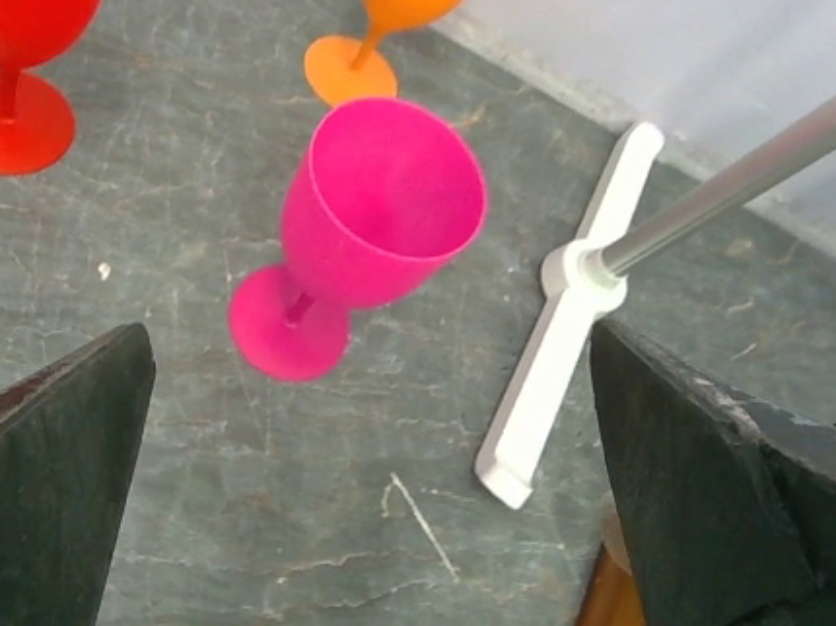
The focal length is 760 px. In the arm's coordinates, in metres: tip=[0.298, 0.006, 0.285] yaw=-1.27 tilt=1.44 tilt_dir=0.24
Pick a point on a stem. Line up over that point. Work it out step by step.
Stem: pixel (6, 109)
Going straight down, the gripper lands at: (147, 554)
Error right in the image ≈ -0.114 m
Error up in the image ≈ 0.229 m
Image right, in the arm's axes = (cos(yaw), sin(yaw)) = (cos(-1.27), sin(-1.27)) = (0.296, -0.955)
Image up, in the arm's axes = (-sin(yaw), cos(yaw)) = (0.955, 0.296)
Move = error right × image right + error up × image up = -0.114 × (0.296, -0.955) + 0.229 × (0.955, 0.296) = (0.185, 0.177) m
Goal = tip + move = (0.298, 0.006) + (0.185, 0.177) = (0.483, 0.183) m
Length of the move = √(0.185² + 0.177²) = 0.256 m
Lined up before the move (within 0.02 m)? 0.256 ≥ 0.02, so no
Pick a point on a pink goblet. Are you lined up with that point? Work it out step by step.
Pink goblet: pixel (387, 201)
Going straight down, the gripper lands at: (147, 554)
Error right in the image ≈ 0.084 m
Error up in the image ≈ 0.161 m
Image right, in the arm's axes = (cos(yaw), sin(yaw)) = (cos(-1.27), sin(-1.27)) = (0.296, -0.955)
Image up, in the arm's axes = (-sin(yaw), cos(yaw)) = (0.955, 0.296)
Move = error right × image right + error up × image up = 0.084 × (0.296, -0.955) + 0.161 × (0.955, 0.296) = (0.179, -0.033) m
Goal = tip + move = (0.298, 0.006) + (0.179, -0.033) = (0.477, -0.027) m
Length of the move = √(0.179² + (-0.033)²) = 0.182 m
Lined up (within 0.02 m)? 0.182 ≥ 0.02, so no
